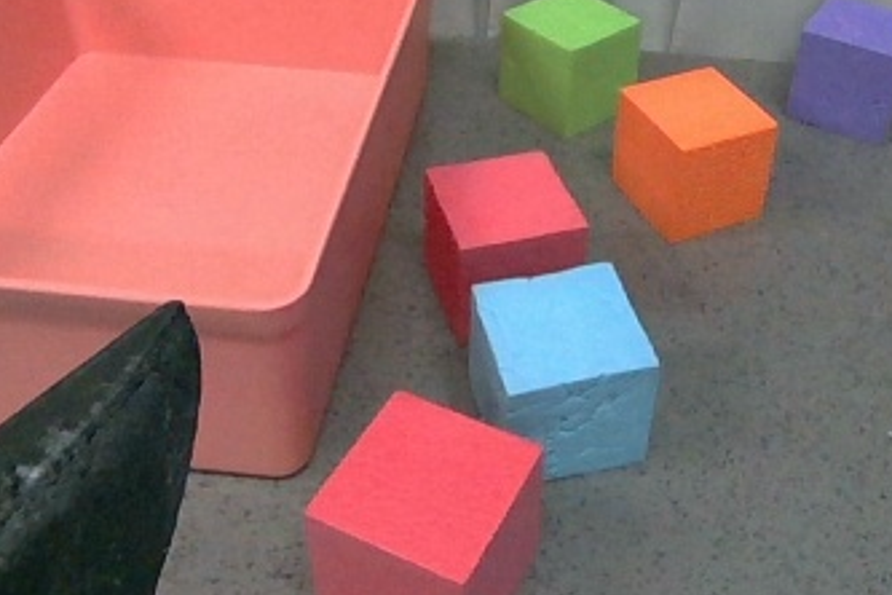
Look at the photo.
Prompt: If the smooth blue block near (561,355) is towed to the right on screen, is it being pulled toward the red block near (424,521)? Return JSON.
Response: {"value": "no"}

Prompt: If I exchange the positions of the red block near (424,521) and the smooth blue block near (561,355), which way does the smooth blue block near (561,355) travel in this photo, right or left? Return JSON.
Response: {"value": "left"}

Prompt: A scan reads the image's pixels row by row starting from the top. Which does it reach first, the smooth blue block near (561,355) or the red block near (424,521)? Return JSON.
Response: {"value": "the smooth blue block"}

